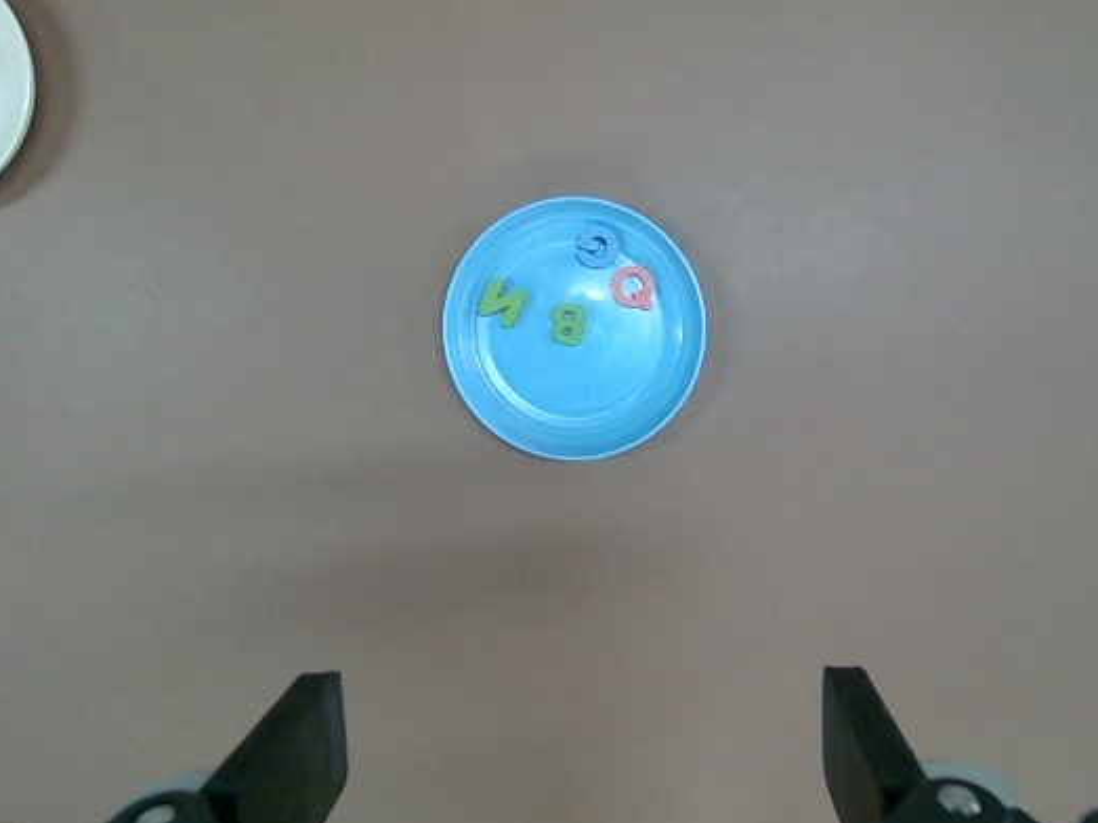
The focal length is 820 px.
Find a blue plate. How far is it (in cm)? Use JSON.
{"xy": [574, 301], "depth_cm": 63.0}
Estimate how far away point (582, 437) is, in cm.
62.6
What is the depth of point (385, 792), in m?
0.657
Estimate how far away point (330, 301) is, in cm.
63.4
